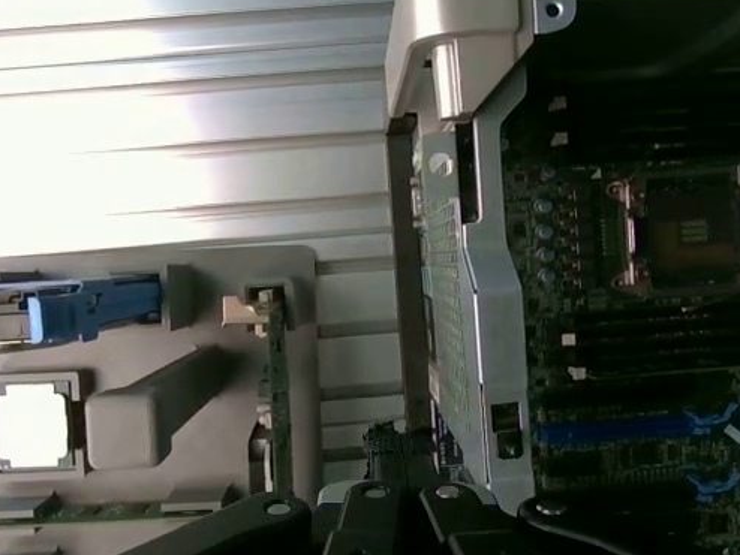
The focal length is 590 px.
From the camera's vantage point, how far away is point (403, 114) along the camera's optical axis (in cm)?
30.9

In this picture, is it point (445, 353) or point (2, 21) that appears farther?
point (2, 21)

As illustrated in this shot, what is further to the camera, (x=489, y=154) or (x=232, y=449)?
(x=232, y=449)

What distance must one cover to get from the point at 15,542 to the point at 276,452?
20.7 cm

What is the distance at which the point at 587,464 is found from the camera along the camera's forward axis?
35.9 centimetres

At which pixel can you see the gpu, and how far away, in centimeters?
(274,392), 29.3 centimeters

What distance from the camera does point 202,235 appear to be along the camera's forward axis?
1.219ft

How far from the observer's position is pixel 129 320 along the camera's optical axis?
294 millimetres

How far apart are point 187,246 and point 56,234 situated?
8.5 centimetres

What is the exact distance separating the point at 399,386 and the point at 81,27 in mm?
303

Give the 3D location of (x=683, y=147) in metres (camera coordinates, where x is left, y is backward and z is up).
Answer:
(-0.188, -0.352, 0.078)

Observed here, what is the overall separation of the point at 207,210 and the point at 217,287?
0.163ft

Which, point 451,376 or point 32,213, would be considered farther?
point 32,213

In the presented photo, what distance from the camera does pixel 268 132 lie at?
369 millimetres

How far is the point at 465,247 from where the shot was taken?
0.22 m

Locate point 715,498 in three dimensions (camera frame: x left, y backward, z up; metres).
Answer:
(-0.212, -0.360, -0.137)

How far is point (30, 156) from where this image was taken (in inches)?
14.59

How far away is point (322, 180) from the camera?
370 millimetres

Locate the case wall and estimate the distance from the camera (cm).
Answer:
(468, 284), 21.1 cm
